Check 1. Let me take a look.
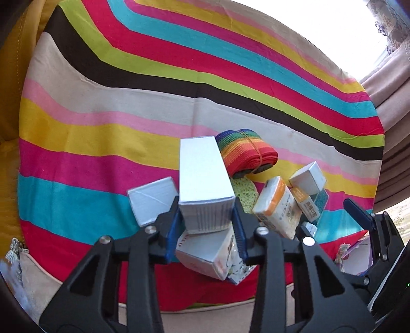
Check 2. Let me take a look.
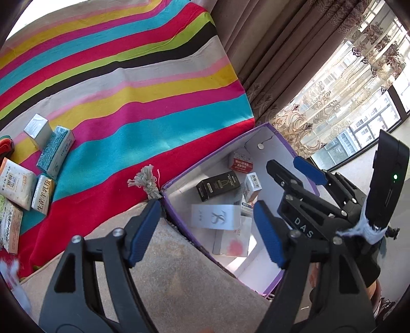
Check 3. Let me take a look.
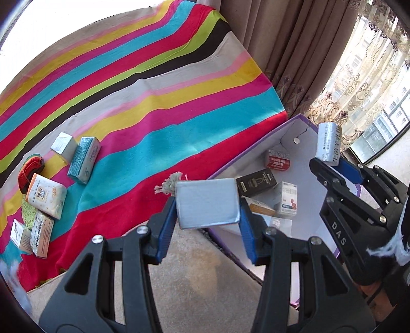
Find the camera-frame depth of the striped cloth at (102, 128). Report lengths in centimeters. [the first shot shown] 17cm
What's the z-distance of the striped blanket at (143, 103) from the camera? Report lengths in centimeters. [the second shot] 25cm
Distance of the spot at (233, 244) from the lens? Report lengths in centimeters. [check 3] 25cm
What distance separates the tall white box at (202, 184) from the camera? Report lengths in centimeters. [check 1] 10cm
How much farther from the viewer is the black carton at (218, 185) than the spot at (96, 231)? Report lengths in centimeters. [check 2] 18cm
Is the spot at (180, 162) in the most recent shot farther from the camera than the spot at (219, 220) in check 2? no
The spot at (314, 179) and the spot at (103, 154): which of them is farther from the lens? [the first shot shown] the spot at (314, 179)
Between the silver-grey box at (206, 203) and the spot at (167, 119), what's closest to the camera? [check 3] the silver-grey box at (206, 203)
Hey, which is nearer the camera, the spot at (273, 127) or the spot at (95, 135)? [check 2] the spot at (95, 135)
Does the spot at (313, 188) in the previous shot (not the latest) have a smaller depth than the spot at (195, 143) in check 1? no
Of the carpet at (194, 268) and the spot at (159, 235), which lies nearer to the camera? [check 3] the spot at (159, 235)
